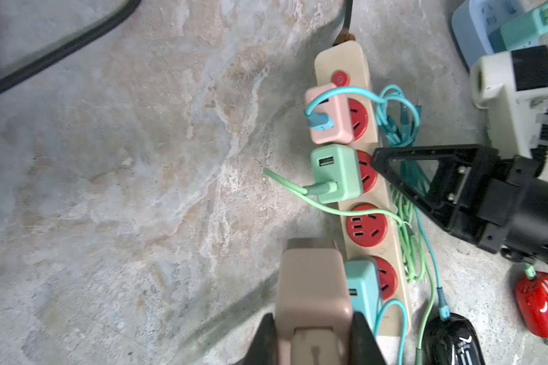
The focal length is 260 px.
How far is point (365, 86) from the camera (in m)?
0.223
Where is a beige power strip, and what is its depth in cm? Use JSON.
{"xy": [345, 57], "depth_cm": 22.7}
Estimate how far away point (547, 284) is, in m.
0.294
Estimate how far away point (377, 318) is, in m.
0.206
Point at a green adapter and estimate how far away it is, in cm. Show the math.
Position in the image: (334, 160)
Edge pixels: (314, 176), (359, 169)
Apparent span = √((359 - 314)² + (176 - 169)²) = 46 px
Actual span ≈ 3.7 cm
Distance from the camera = focal length × actual span / apparent span = 260 × 3.7 / 46 = 20.9 cm
